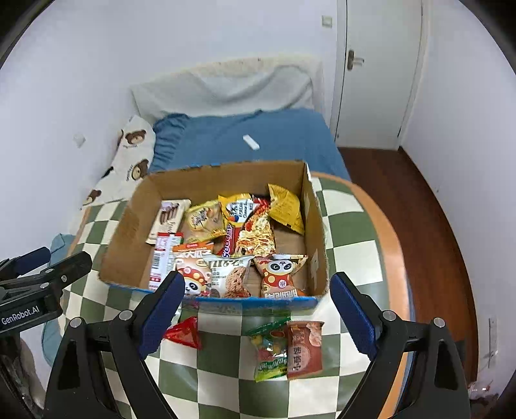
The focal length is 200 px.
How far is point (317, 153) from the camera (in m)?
1.028
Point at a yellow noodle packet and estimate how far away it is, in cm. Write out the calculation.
Pixel: (285, 207)
Opposite edges: (269, 209), (300, 208)
Size in pixels = √((300 - 269)² + (209 - 208)²) = 31 px
True size ≈ 5.7 cm
Distance = focal length × true size / size in pixels = 200 × 5.7 / 31 = 36.8 cm
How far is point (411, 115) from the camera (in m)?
1.305
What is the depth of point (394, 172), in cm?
154.2
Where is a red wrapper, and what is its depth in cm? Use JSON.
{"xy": [183, 333], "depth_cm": 27.7}
